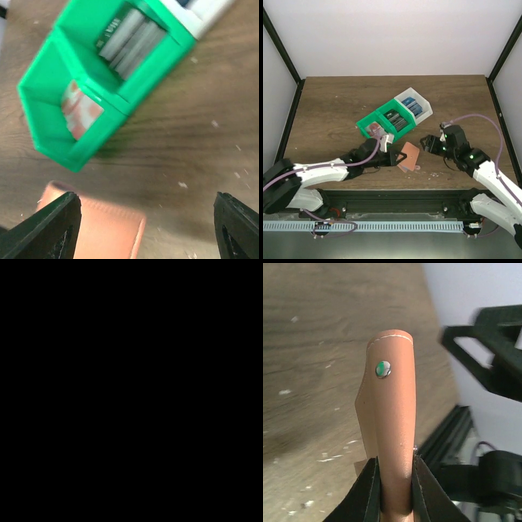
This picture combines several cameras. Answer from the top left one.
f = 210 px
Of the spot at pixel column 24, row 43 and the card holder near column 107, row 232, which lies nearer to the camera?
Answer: The card holder near column 107, row 232, by the look of it.
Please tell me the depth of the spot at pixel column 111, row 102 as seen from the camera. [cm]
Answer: Its depth is about 26.2 cm.
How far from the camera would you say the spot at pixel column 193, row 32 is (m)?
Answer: It's 0.223 m away.
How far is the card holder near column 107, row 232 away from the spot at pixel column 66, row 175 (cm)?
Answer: Roughly 21.4 cm.
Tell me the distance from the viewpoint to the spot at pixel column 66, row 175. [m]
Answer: Looks like 0.374 m.
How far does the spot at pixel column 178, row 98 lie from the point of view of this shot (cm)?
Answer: About 26.1 cm.
